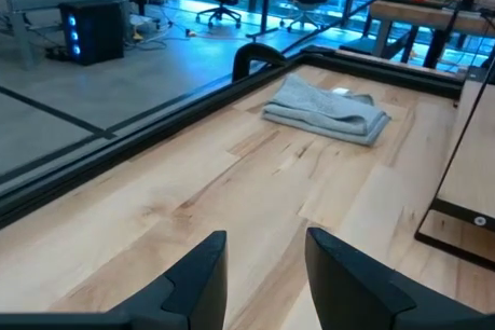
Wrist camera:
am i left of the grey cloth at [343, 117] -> yes
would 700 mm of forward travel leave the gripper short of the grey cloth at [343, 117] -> no
